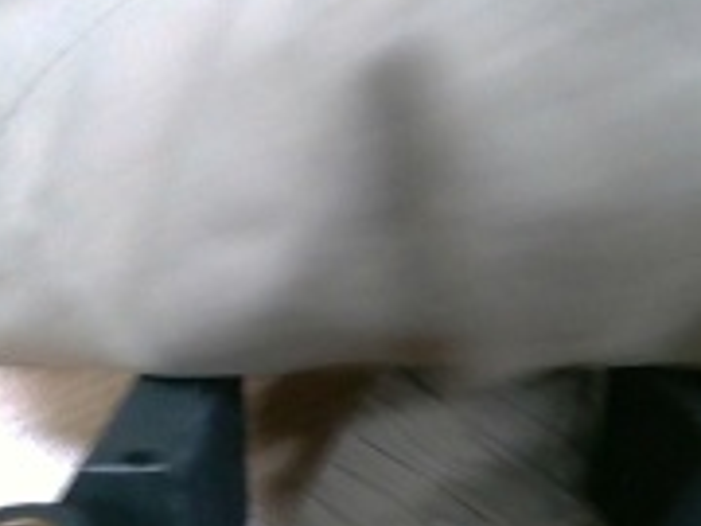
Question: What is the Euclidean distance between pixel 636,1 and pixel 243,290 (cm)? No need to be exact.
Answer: Approximately 4 cm.

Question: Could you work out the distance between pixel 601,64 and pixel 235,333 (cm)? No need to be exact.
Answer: Approximately 4 cm.

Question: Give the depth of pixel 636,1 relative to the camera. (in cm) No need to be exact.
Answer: Approximately 7 cm.

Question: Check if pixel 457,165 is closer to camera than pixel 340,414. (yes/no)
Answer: Yes.

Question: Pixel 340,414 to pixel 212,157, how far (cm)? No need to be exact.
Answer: Approximately 4 cm.

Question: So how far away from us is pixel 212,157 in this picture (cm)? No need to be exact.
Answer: Approximately 8 cm.

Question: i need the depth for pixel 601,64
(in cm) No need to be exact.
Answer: Approximately 7 cm.

